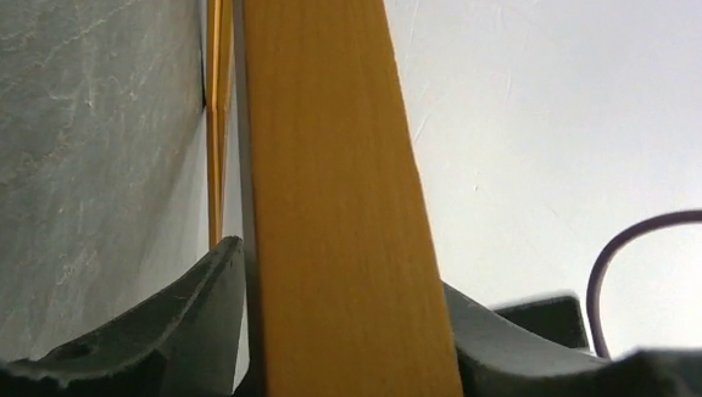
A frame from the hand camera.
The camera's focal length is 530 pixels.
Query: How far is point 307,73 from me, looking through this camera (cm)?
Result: 9.1 centimeters.
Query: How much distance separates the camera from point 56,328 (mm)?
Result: 170 millimeters.
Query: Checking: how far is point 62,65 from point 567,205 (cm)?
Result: 72.8 centimeters.
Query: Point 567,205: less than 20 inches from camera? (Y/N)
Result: N.
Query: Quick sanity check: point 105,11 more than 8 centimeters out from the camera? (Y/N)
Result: Y.
